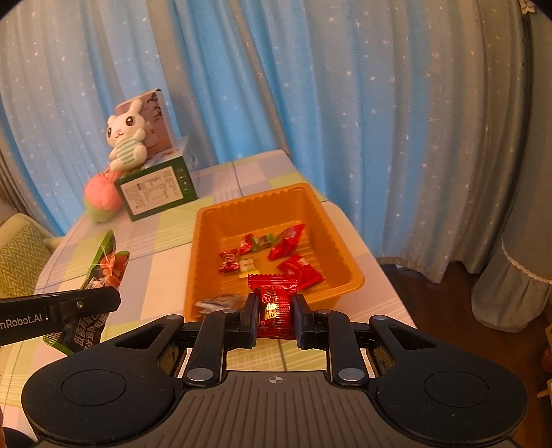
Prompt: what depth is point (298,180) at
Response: Approx. 25.3 in

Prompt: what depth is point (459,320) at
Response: Approx. 38.7 in

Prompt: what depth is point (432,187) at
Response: Approx. 36.9 in

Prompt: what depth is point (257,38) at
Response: Approx. 24.9 in

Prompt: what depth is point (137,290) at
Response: Approx. 17.0 in

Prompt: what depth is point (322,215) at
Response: Approx. 15.6 in

